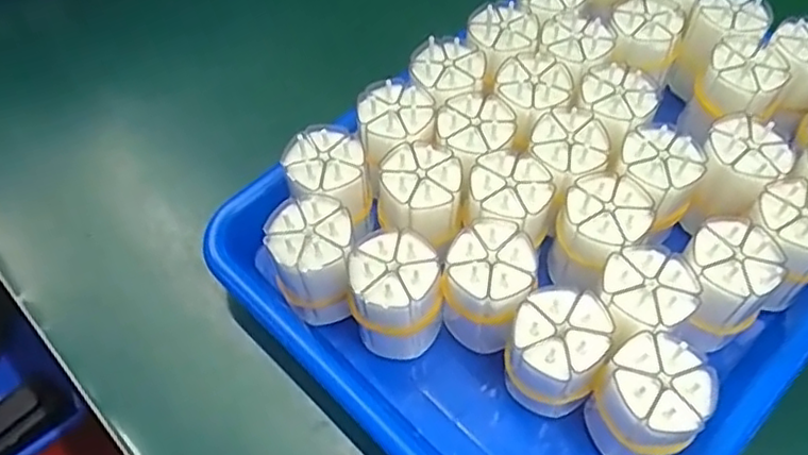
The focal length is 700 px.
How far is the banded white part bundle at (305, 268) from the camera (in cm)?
32.6
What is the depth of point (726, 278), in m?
0.293
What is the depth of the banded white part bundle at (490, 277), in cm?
31.5
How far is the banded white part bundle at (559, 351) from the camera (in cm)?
29.7
